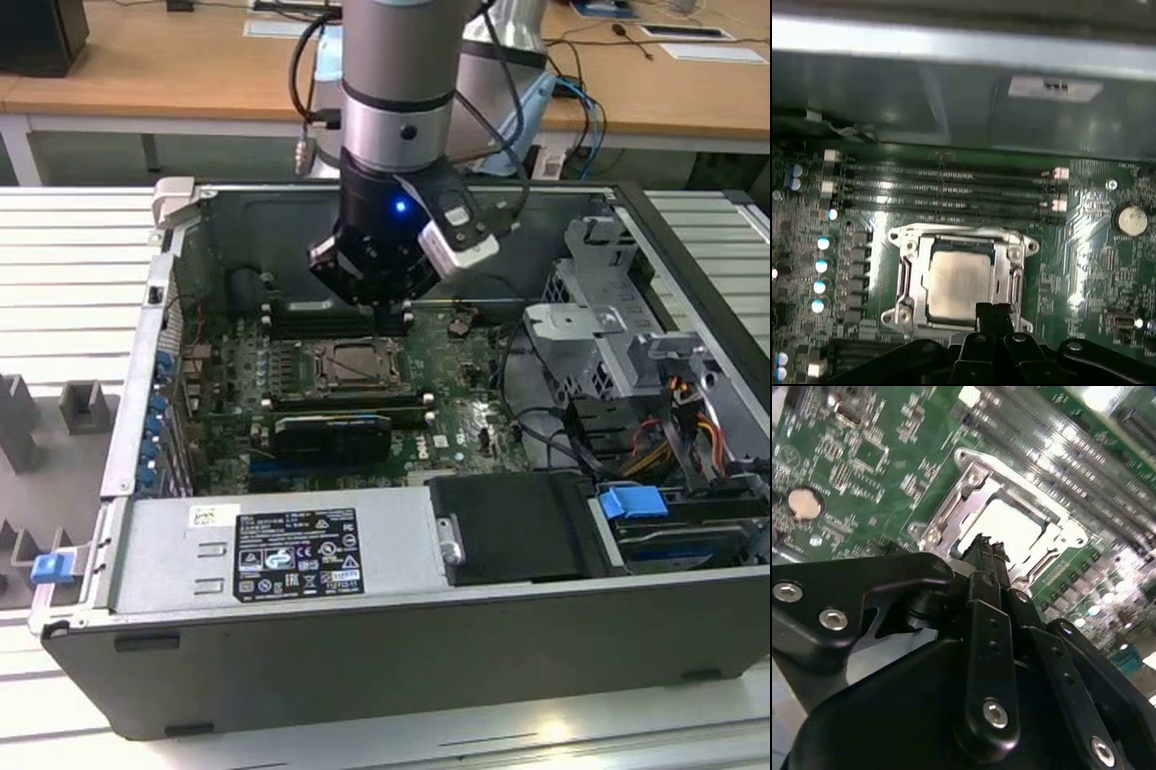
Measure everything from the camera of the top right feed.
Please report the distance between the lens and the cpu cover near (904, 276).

About 211 mm from the camera.

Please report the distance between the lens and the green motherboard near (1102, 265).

About 214 mm from the camera.

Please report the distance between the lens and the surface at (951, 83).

About 110 mm from the camera.

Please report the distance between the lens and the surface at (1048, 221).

About 211 mm from the camera.

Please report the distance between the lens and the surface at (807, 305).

About 215 mm from the camera.

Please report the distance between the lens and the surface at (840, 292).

About 215 mm from the camera.

